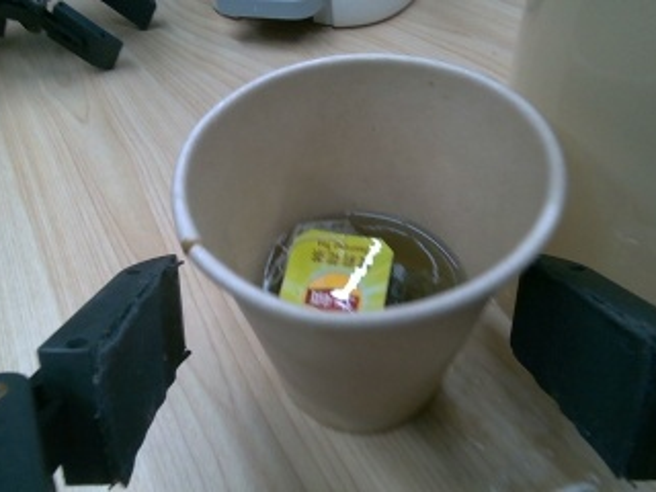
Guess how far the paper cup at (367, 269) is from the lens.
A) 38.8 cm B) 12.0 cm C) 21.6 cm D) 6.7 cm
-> B)
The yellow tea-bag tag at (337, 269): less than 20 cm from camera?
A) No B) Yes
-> B)
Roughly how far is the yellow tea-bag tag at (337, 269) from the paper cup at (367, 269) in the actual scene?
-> 0.8 cm.
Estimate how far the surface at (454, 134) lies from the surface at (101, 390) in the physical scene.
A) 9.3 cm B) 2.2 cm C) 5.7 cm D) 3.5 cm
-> A)
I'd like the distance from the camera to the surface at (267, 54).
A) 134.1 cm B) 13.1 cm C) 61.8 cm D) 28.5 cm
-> D)
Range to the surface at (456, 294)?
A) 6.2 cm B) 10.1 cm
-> A)
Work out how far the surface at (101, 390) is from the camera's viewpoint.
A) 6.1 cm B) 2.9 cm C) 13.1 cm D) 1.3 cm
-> A)
